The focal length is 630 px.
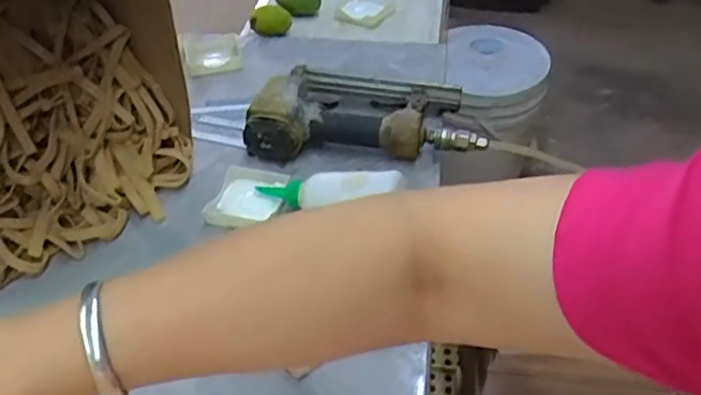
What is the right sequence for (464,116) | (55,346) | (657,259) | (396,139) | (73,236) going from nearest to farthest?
1. (657,259)
2. (55,346)
3. (73,236)
4. (396,139)
5. (464,116)

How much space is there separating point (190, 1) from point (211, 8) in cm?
5.9

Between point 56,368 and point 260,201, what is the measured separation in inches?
14.84

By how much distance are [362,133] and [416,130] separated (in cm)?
6.0

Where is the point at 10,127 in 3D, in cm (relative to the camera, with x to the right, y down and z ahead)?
(-31.9, -6.6, 59.0)

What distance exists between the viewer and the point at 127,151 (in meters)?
0.65

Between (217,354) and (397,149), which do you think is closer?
(217,354)

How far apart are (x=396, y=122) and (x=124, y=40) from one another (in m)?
0.29

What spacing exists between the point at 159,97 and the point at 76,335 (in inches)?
16.67

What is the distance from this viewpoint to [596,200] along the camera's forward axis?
0.24 meters

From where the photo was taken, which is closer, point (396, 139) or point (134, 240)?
point (134, 240)

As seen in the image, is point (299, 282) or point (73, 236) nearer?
point (299, 282)

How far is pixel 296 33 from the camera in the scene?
0.94m

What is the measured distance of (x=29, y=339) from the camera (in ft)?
0.97

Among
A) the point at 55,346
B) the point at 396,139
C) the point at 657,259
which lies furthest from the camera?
the point at 396,139

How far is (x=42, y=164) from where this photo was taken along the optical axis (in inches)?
24.42

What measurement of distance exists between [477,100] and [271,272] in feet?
3.60

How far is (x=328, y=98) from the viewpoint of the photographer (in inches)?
30.02

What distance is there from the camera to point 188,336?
30.7 cm

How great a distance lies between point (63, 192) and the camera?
0.63 m

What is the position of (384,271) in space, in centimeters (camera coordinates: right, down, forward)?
(1.6, 3.5, 29.8)

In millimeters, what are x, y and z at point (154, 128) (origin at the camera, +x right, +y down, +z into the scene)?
(-206, -73, 664)

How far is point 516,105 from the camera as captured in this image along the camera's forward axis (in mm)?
1299
